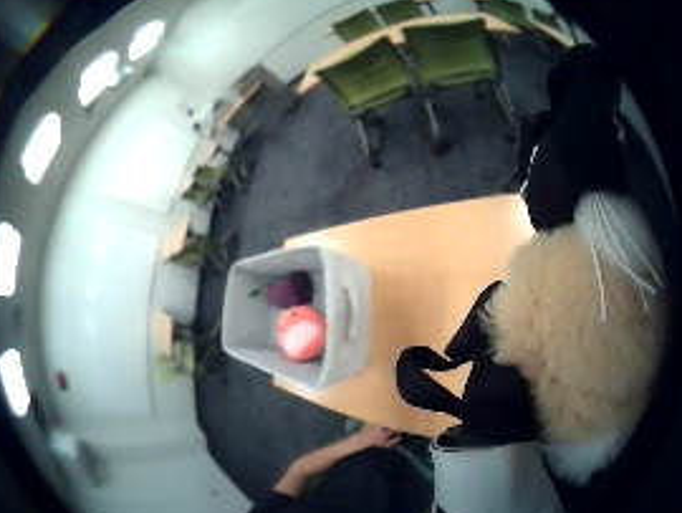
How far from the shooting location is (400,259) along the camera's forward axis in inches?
16.70

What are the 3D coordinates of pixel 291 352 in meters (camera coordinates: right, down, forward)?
(-0.100, 0.210, 0.390)

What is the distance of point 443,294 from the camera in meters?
0.361

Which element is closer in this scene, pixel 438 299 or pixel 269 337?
pixel 438 299

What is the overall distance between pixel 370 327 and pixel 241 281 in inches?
14.91

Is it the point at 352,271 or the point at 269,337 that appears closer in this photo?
the point at 352,271

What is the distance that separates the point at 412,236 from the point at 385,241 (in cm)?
6.4

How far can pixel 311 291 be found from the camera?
0.512 m

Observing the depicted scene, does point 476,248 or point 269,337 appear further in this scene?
point 269,337

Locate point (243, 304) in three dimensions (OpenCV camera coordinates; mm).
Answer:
(-280, 144, 518)

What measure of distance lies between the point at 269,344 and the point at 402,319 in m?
0.402

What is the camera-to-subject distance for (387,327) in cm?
39.8

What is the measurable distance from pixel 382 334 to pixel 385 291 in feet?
0.299

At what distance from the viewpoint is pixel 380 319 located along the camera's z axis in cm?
41.1

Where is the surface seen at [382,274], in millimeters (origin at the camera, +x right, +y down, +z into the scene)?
(93, 39, 435)

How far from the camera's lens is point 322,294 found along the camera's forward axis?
504 mm

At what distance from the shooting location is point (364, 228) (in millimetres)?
492

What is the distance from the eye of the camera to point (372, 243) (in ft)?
1.535

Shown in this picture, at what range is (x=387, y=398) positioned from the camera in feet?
1.157

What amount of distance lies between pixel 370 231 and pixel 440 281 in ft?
0.658

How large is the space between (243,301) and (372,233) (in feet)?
1.337
